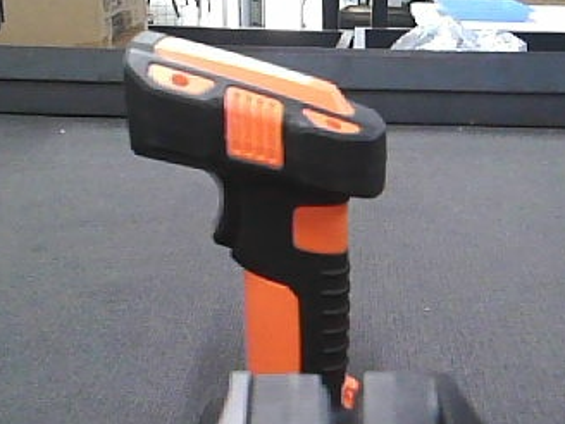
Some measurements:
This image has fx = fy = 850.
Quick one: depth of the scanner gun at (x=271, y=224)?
0.333 metres
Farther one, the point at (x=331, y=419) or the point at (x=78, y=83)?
the point at (x=78, y=83)
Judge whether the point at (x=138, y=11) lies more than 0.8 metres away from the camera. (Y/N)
Y
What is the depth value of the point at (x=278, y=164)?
0.309 metres
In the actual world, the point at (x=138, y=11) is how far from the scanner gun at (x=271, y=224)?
0.933 metres
